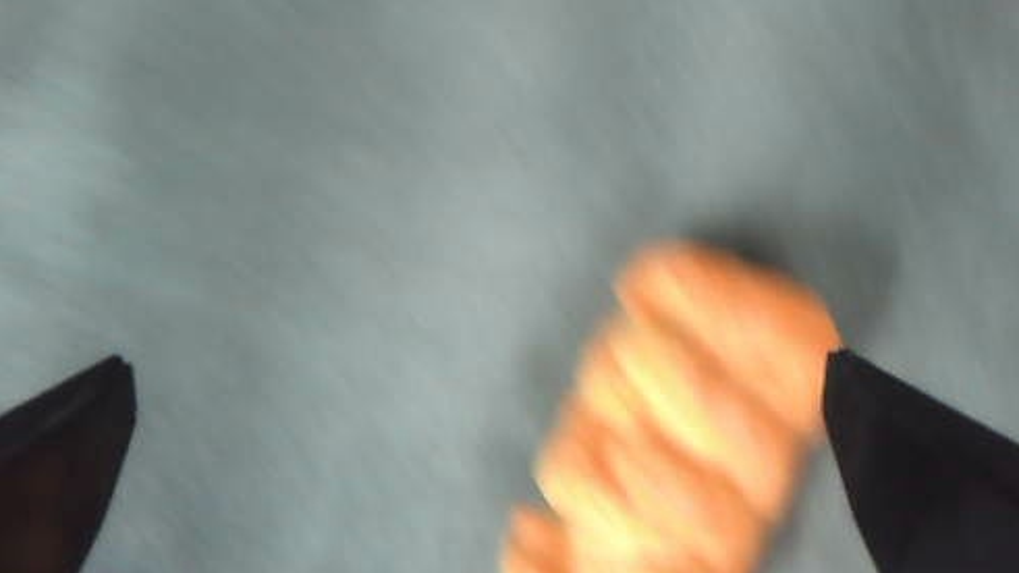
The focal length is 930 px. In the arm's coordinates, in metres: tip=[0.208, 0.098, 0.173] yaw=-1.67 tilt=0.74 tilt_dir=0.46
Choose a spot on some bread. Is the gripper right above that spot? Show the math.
Bread: at (679, 443)
Going straight down, the gripper lands at: (695, 388)
Offset right in the picture ≈ -0.005 m
Offset up in the picture ≈ -0.014 m
Picture right, in the arm's axes = (cos(yaw), sin(yaw)) = (cos(-1.67), sin(-1.67)) = (-0.099, -0.995)
Picture up, in the arm's axes = (-sin(yaw), cos(yaw)) = (0.995, -0.099)
Move = offset right * picture right + offset up * picture up = -0.005 * (-0.099, -0.995) + (-0.014) * (0.995, -0.099) = (-0.013, 0.006) m
New position = tip + move = (0.208, 0.098) + (-0.013, 0.006) = (0.195, 0.104) m
Distance to move = sqrt((-0.013)^2 + 0.006^2) = 0.014 m
Lined up (within 0.02 m)? 0.014 < 0.02, so yes
